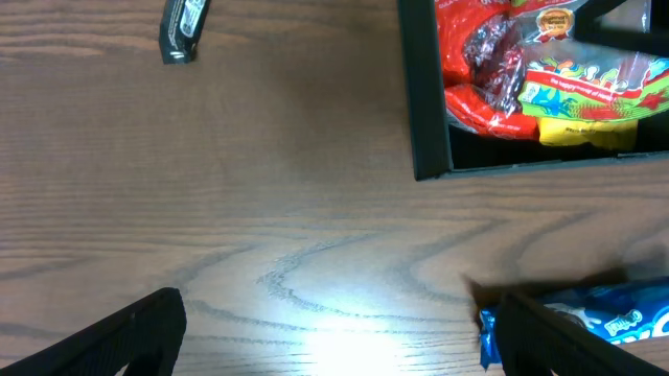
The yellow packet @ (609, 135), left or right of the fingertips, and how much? 0.229 metres to the right.
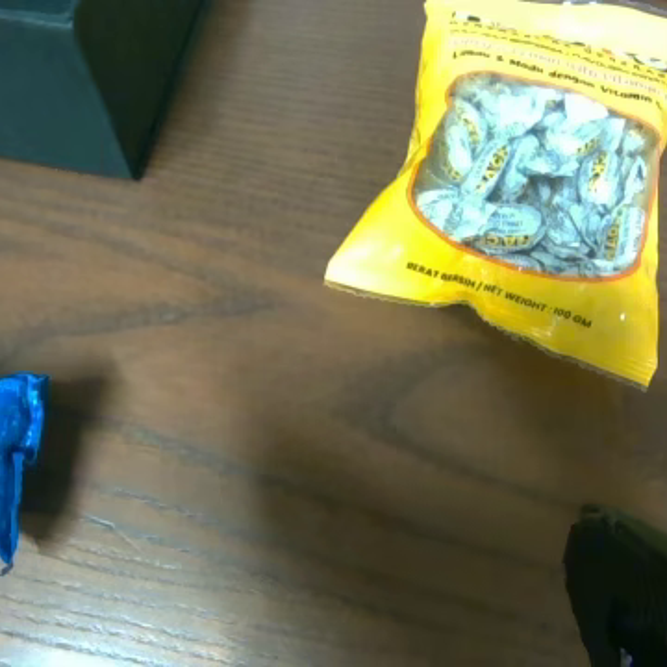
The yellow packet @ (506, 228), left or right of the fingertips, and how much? 0.077 metres to the right.
